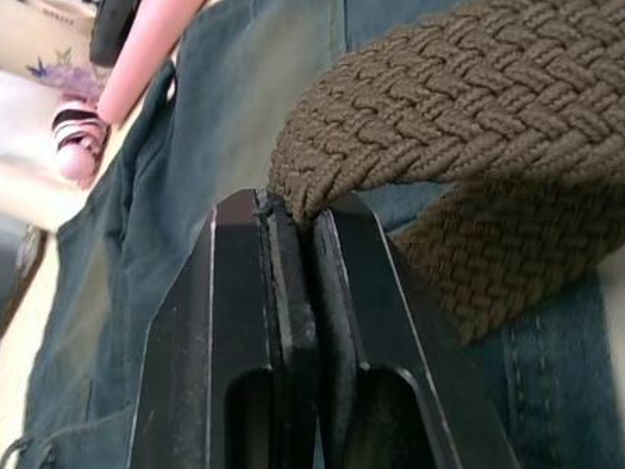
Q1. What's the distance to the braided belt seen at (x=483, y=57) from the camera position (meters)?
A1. about 0.074 meters

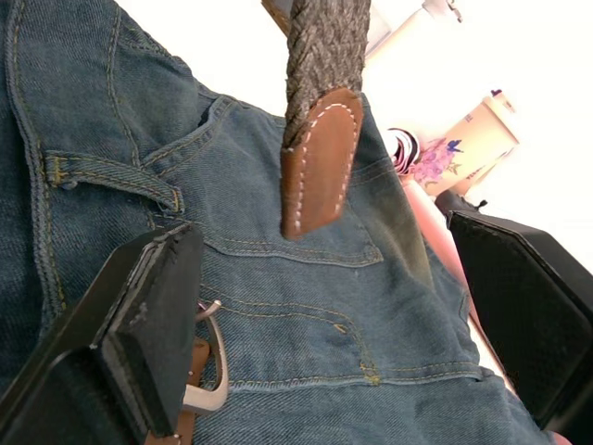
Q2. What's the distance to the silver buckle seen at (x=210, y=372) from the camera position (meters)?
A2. about 0.122 meters

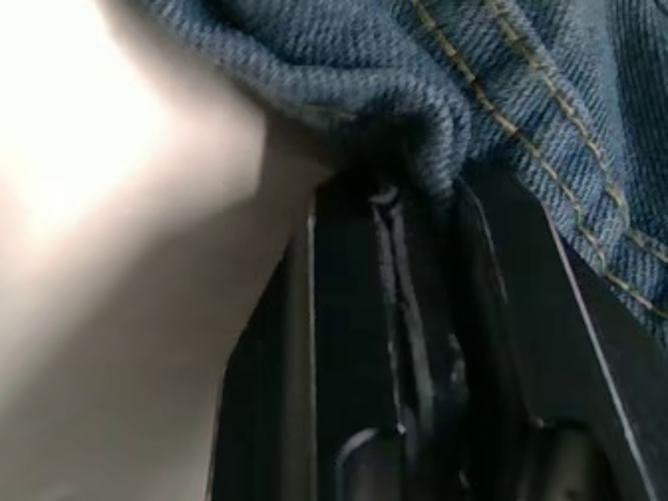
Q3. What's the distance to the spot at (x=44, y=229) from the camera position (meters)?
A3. about 0.076 meters

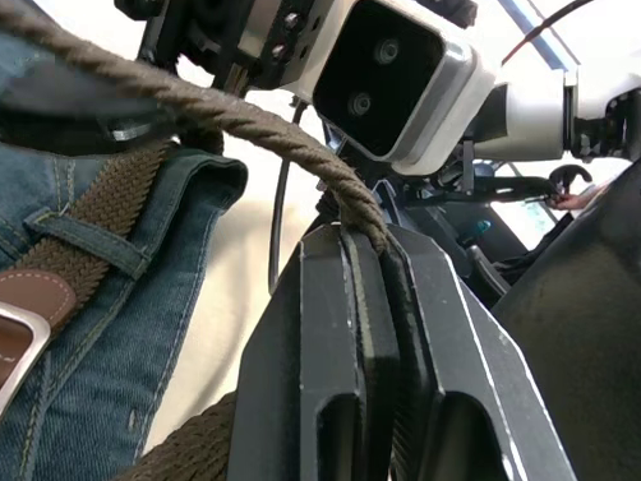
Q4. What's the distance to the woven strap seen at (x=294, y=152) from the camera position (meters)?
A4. about 0.079 meters

